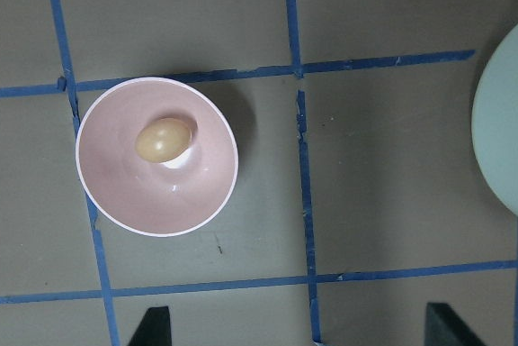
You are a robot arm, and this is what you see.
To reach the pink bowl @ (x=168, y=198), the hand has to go left.
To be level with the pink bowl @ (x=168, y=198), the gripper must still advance 27 centimeters.
